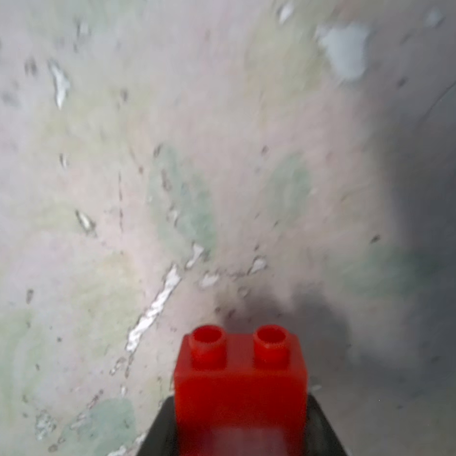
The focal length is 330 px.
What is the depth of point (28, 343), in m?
0.11
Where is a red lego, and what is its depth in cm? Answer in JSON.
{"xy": [239, 376], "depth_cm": 7.4}
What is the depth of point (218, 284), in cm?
10.5
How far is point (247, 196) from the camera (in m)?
0.10
